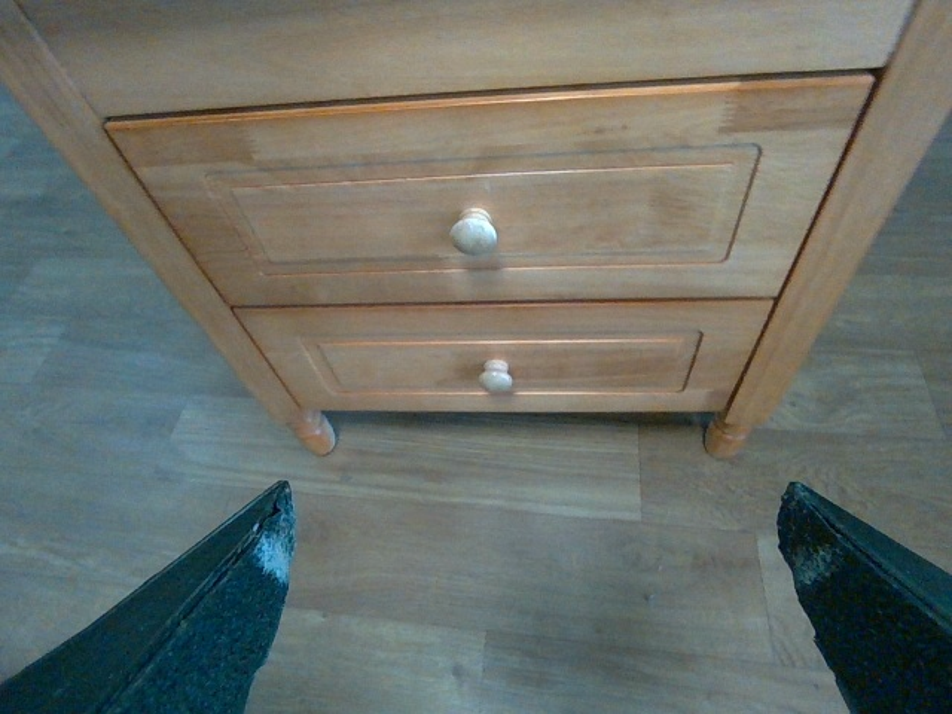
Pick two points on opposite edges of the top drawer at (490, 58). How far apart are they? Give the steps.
Physical span: about 37.2 cm
Edge pixels: (57, 58), (887, 58)
Span in pixels = 887 - 57 = 830 px
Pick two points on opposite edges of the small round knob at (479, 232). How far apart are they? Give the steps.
Physical span: about 2.5 cm
Edge pixels: (449, 232), (496, 232)
Span in pixels = 496 - 449 = 47 px
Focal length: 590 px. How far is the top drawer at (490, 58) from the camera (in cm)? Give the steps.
Distance from the camera = focal length * physical span / span in pixels = 590 * 37.2 / 830 = 26.4 cm
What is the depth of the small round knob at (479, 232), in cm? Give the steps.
Distance from the camera = focal length * physical span / span in pixels = 590 * 2.5 / 47 = 31.4 cm
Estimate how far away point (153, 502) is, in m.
0.63
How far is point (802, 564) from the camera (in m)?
0.09
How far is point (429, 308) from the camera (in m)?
0.40
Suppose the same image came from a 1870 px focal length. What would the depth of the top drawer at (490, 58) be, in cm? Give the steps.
Distance from the camera = focal length * physical span / span in pixels = 1870 * 37.2 / 830 = 83.8 cm
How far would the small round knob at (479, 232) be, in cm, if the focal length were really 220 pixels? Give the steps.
Distance from the camera = focal length * physical span / span in pixels = 220 * 2.5 / 47 = 11.7 cm
